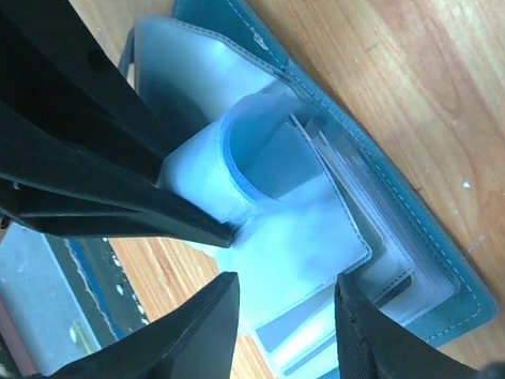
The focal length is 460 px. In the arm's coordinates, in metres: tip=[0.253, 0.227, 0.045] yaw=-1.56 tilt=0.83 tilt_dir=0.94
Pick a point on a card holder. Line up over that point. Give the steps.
Card holder: pixel (323, 182)
Spot straight below the gripper: (309, 268)
Gap right in the image ≈ 0.000 m
Gap up in the image ≈ 0.029 m
Image right, in the arm's axes = (cos(yaw), sin(yaw)) = (cos(-1.56), sin(-1.56)) = (0.011, -1.000)
Image up, in the arm's axes = (-sin(yaw), cos(yaw)) = (1.000, 0.011)
Move = gap right * image right + gap up * image up = 0.000 * (0.011, -1.000) + 0.029 * (1.000, 0.011) = (0.029, 0.000) m
New position = tip + move = (0.253, 0.227) + (0.029, 0.000) = (0.282, 0.227) m
Length of the move = sqrt(0.029^2 + 0.000^2) = 0.029 m
Lined up to begin with (within 0.02 m)? 0.029 >= 0.02, so no
